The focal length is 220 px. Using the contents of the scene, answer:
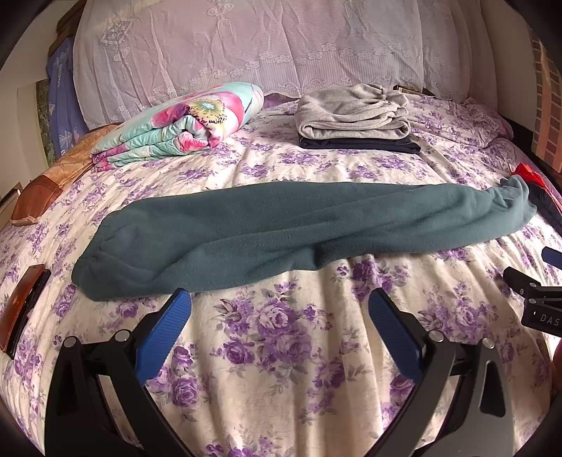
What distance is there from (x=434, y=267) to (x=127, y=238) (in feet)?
0.924

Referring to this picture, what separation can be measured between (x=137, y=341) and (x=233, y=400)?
71 millimetres

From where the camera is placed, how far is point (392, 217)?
18.2 centimetres

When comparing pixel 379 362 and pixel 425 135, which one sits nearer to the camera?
pixel 379 362

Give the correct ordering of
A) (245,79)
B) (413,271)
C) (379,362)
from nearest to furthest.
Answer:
1. (379,362)
2. (413,271)
3. (245,79)

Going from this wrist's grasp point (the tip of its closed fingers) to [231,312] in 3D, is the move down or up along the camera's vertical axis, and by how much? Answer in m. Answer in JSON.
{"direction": "down", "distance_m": 0.024}

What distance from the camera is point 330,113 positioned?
1.155ft

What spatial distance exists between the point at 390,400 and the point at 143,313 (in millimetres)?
177

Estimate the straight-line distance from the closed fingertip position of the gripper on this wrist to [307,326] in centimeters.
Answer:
3.5

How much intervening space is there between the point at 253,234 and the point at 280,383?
4.47 inches

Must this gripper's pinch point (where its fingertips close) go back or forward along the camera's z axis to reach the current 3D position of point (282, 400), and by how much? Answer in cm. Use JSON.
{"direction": "back", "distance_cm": 3.5}

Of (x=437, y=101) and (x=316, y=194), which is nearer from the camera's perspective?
(x=316, y=194)

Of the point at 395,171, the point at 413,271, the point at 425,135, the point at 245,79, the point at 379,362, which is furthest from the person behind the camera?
the point at 245,79

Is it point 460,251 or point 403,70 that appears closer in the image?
point 460,251

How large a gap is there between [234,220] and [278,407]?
0.160m

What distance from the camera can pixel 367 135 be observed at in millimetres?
367

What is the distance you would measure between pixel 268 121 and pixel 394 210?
0.506 metres

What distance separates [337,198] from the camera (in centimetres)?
20.2

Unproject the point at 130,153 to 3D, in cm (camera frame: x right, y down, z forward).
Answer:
(-35.9, -18.6, 40.9)

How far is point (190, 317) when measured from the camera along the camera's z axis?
0.144 meters

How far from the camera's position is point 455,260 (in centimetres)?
15.1

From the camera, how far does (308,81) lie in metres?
0.621

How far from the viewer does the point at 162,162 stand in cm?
39.2

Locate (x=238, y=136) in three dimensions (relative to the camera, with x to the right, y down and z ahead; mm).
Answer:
(-91, -212, 448)

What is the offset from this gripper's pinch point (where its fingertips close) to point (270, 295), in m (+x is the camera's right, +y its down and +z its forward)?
(-0.006, 0.014, 0.026)

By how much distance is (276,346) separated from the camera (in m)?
0.124

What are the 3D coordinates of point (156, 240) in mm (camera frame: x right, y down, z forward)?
(-113, 9, 177)
